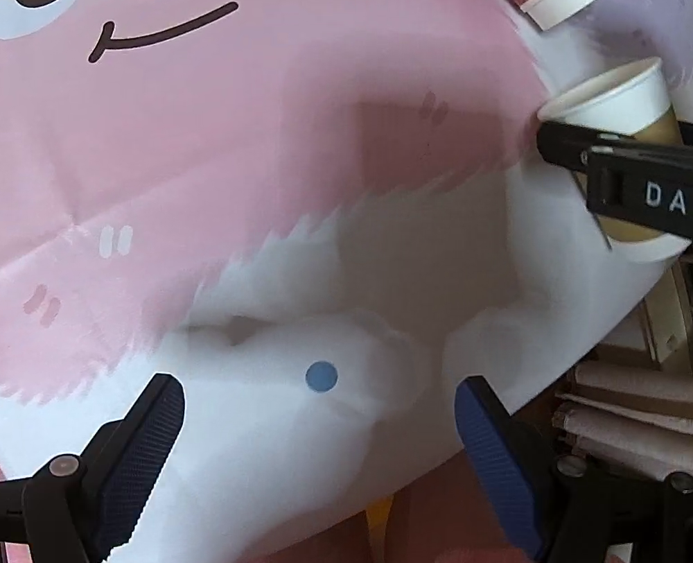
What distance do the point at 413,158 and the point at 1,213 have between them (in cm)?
18.8

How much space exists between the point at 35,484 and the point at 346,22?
0.210 metres

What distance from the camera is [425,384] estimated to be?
0.609 ft

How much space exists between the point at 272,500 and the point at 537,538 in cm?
13.5

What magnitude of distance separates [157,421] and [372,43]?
0.592 ft

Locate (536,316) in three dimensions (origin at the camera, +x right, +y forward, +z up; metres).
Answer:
(0.097, 0.201, -0.018)

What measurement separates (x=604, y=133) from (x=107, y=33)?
0.730 feet

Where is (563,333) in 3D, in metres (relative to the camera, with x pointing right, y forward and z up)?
(0.117, 0.207, -0.029)

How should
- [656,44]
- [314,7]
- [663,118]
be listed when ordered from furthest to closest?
[656,44], [314,7], [663,118]

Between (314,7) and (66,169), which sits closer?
(66,169)

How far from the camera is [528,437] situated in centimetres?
8.7

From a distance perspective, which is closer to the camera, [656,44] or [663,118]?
[663,118]

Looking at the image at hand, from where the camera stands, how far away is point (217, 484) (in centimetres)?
16.3

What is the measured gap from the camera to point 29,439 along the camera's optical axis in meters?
0.141

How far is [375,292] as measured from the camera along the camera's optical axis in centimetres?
17.9

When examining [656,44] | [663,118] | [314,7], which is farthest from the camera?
[656,44]

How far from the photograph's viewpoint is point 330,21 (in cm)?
17.4

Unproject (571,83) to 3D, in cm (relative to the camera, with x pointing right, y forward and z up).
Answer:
(13.8, 21.1, 11.7)

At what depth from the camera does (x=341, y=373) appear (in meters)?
0.176

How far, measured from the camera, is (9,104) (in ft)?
0.453

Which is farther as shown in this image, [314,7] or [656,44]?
[656,44]

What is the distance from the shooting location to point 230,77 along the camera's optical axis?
0.536 ft

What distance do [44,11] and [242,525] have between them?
0.268 metres
